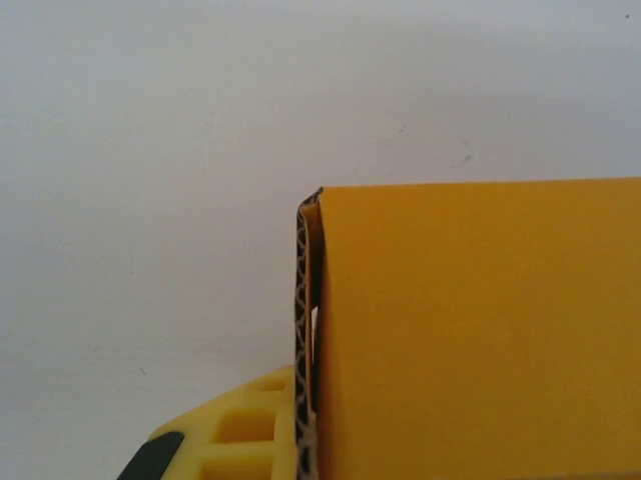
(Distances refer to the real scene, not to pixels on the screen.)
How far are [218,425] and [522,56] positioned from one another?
0.853ft

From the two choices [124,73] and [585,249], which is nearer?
[585,249]

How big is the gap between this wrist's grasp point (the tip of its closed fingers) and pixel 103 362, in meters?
0.116

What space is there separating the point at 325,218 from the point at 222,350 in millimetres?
111

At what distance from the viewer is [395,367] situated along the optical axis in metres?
0.060

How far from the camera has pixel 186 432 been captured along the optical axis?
0.206ft

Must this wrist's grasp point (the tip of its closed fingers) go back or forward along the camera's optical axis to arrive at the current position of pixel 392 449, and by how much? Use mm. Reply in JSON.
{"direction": "back", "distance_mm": 35}

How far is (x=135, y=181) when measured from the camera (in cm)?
18.8

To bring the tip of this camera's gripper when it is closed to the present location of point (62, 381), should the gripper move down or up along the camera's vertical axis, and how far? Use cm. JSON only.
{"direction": "down", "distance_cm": 2.3}

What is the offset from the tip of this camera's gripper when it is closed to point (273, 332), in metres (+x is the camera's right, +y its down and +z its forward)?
(-0.021, 0.006, 0.079)

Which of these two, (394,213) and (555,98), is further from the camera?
(555,98)

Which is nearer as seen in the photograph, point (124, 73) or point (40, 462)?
point (40, 462)

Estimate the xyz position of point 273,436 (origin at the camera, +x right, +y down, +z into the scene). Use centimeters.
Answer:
(-0.7, 3.4, 6.7)

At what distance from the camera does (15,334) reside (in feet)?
0.535

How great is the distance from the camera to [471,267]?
7.1 cm

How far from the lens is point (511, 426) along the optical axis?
0.055 m

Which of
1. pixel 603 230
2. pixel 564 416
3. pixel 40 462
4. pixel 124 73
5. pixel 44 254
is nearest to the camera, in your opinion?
pixel 564 416

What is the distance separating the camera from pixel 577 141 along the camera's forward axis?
218 mm

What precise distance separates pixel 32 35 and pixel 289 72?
0.453 ft

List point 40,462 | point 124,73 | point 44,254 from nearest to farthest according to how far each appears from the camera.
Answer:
point 40,462 → point 44,254 → point 124,73

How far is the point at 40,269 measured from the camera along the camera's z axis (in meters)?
0.172

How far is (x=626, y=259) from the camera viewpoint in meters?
0.073

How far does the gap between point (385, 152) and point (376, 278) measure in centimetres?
14.7

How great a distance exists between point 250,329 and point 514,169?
0.159 metres

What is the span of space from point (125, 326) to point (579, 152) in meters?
0.248

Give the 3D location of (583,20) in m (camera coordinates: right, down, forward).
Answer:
(0.169, -0.139, 0.247)

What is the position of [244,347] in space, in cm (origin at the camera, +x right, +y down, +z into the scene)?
(-3.1, 4.6, 17.0)
